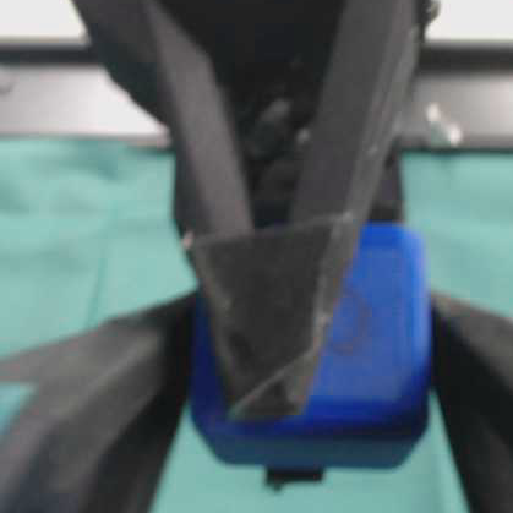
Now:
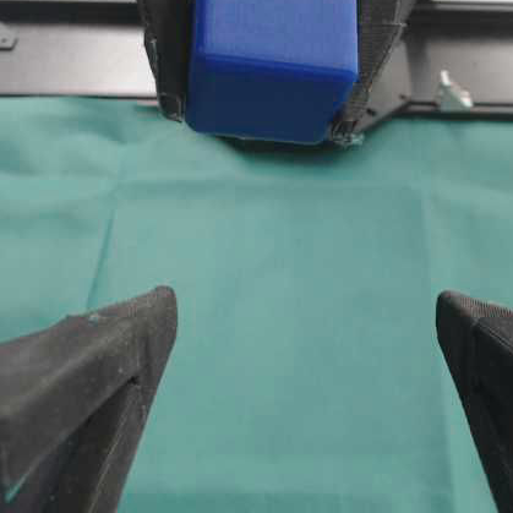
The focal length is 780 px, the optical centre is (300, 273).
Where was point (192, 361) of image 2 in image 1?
hidden
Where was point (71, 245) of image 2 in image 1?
[67, 283]
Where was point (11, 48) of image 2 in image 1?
[6, 92]
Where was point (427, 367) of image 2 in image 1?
hidden
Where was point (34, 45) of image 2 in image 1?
[28, 89]
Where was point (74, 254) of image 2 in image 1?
[69, 291]
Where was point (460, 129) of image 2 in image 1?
[451, 162]
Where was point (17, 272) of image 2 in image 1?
[13, 311]
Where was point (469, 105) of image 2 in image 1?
[459, 140]
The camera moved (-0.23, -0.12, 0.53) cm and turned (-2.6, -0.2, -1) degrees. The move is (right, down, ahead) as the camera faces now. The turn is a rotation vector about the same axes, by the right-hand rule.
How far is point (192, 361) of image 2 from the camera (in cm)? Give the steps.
Same point in image 1: hidden, so can't triangulate
Depth by eye ≈ 51.5 cm
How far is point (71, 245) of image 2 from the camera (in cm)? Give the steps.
Same point in image 1: (67, 283)
Lens distortion: small
Corrected for the turn = (67, 283) rotated by (2.6, 0.2, 1) degrees = (70, 244)
Shift in x = 70 − 71 = -1 px, too small to triangulate
Depth by eye ≈ 58.3 cm
